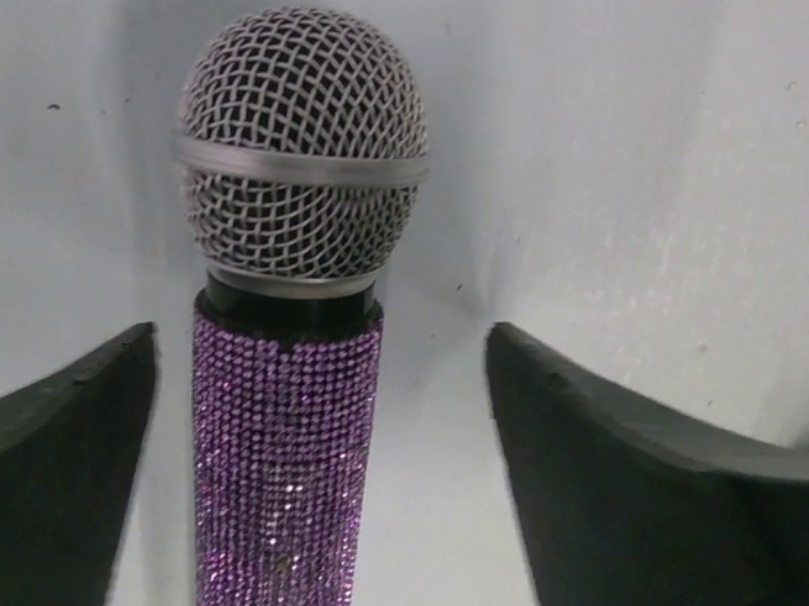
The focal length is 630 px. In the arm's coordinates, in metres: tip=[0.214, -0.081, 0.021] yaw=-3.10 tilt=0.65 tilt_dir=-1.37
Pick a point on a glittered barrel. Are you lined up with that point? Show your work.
Glittered barrel: at (282, 386)
Where the gripper would land, going straight down: (320, 342)
Error right in the image ~ -0.004 m
Error up in the image ~ 0.002 m
Image right, in the arm's axes = (cos(yaw), sin(yaw)) = (cos(-3.10), sin(-3.10)) = (-0.999, -0.042)
Image up, in the arm's axes = (-sin(yaw), cos(yaw)) = (0.042, -0.999)
Move = error right * image right + error up * image up = -0.004 * (-0.999, -0.042) + 0.002 * (0.042, -0.999) = (0.004, -0.002) m
New position = tip + move = (0.214, -0.081) + (0.004, -0.002) = (0.218, -0.083) m
Distance to move = sqrt(0.004**2 + (-0.002)**2) = 0.004 m
Lined up (within 0.02 m)? 0.004 < 0.02, so yes
